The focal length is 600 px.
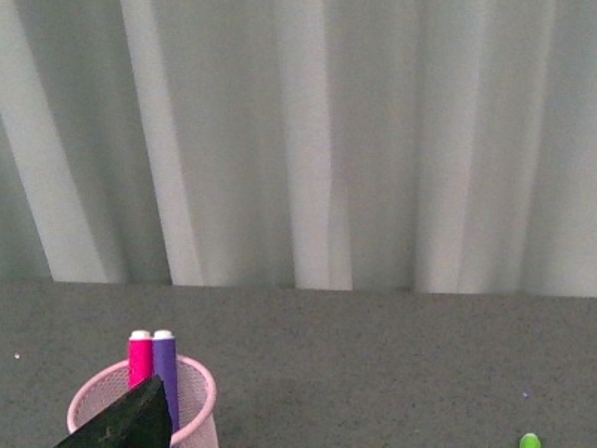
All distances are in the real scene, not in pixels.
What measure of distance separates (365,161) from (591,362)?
0.977 feet

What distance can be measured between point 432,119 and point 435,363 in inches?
9.46

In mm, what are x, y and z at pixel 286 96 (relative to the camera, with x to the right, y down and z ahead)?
(-10, -124, 589)

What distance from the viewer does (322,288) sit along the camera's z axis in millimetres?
671

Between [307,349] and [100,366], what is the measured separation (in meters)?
0.195

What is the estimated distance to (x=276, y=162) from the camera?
66.3 centimetres

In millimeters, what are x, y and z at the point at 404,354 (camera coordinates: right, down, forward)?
(100, 124, 550)

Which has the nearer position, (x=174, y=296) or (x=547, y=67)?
(x=547, y=67)

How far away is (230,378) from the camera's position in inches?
21.16

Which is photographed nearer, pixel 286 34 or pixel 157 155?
pixel 286 34

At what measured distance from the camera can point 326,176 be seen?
0.600 metres

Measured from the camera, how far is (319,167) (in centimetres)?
60.0

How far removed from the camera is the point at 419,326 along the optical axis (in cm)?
59.1

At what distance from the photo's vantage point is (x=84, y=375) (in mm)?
559

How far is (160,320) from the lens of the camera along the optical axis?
63.3cm

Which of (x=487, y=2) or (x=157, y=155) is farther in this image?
(x=157, y=155)

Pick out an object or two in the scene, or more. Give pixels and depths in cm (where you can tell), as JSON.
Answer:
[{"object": "pink pen", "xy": [142, 359], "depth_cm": 38.5}, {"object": "purple pen", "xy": [165, 378]}]

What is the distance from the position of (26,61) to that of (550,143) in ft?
1.703
